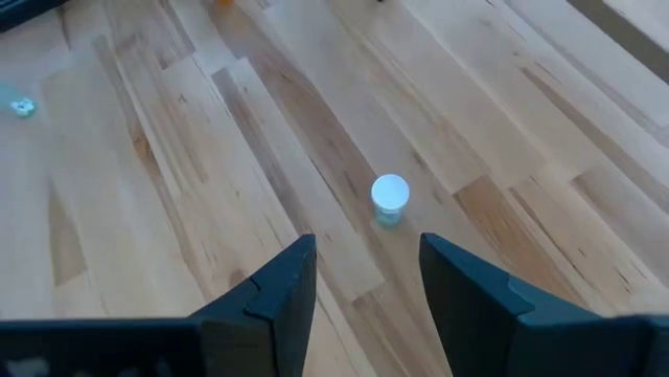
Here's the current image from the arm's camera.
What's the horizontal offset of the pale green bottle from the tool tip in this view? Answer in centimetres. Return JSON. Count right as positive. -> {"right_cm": 2.4}
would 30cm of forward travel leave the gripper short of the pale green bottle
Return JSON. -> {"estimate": false}
